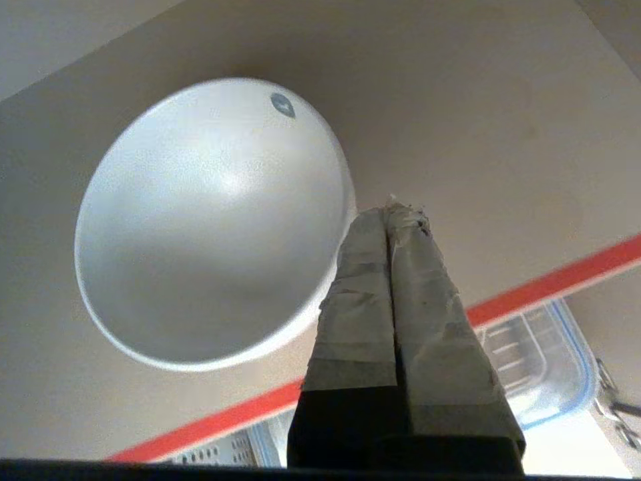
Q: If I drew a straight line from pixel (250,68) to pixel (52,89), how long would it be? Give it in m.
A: ~0.152 metres
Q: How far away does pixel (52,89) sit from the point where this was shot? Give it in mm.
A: ~312 millimetres
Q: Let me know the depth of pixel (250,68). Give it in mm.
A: ~265 millimetres
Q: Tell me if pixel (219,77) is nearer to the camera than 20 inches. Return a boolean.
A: true
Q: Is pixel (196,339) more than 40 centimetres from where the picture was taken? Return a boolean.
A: false
